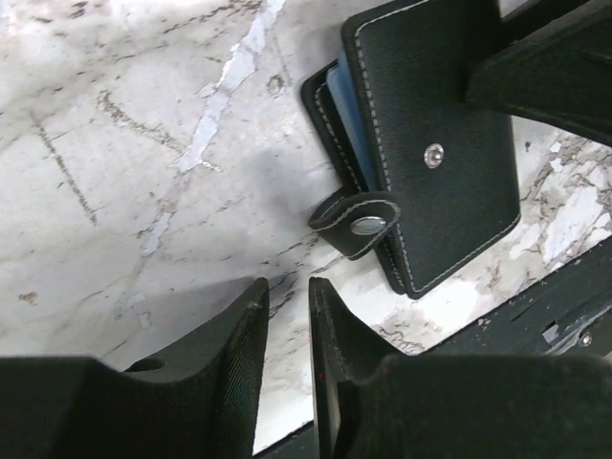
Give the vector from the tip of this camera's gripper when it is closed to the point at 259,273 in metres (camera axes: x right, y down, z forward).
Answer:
(-0.010, -0.004, 0.000)

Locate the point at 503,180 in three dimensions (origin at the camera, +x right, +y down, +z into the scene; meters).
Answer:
(0.082, -0.020, 0.172)

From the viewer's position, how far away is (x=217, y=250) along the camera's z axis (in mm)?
138

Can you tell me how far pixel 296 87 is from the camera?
13.3 cm

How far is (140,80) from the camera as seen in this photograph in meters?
0.111

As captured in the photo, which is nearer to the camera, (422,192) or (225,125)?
(225,125)

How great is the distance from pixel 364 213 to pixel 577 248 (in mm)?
201

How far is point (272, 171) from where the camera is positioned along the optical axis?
0.454 feet

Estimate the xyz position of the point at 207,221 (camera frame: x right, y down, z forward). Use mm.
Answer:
(-32, -3, 133)

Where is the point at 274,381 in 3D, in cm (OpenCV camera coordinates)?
(-1.3, 6.3, 17.0)

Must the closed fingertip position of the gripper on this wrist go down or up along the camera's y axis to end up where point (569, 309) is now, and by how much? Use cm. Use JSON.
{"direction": "down", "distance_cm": 3.5}

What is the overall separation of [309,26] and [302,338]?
11.5 cm

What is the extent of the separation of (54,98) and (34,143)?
0.040 ft

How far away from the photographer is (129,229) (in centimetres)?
12.2

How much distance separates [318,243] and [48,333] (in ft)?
0.302

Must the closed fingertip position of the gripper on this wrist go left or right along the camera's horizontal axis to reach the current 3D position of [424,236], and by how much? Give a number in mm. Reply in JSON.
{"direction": "right", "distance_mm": 50}

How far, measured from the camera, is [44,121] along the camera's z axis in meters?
0.103

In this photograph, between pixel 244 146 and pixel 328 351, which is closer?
pixel 328 351

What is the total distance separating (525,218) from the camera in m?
0.222

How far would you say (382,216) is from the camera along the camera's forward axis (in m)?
0.136

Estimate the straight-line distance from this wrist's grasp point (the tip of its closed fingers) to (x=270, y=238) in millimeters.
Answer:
19

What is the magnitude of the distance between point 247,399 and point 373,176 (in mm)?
83

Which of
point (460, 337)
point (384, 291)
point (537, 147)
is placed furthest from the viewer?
point (460, 337)

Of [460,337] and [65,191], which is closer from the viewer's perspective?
[65,191]

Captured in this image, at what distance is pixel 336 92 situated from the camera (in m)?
0.130

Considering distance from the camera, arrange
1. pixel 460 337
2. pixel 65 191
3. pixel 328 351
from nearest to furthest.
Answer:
pixel 328 351
pixel 65 191
pixel 460 337

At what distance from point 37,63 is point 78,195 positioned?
0.033m
